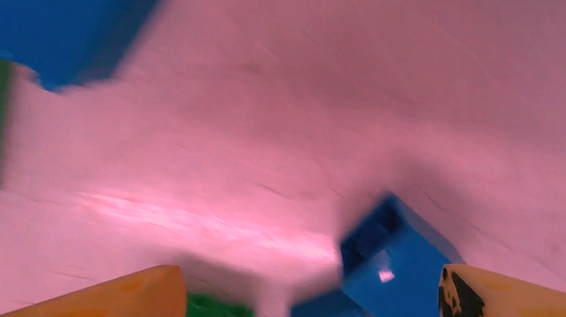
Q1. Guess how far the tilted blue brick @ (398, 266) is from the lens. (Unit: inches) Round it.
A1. About 5 inches

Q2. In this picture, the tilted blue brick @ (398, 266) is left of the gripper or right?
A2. Right

